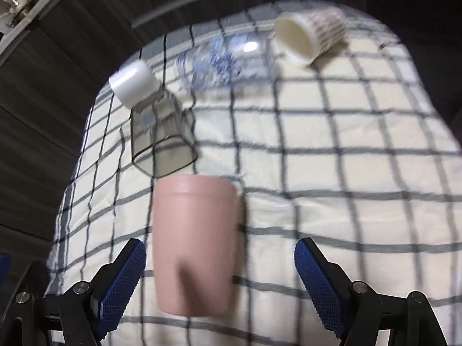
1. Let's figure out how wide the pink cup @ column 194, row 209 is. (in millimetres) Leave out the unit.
68
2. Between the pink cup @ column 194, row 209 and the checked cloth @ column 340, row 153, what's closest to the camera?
pink cup
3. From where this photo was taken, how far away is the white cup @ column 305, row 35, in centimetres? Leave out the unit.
21.8
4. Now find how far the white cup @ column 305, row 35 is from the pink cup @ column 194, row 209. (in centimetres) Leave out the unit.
23.7
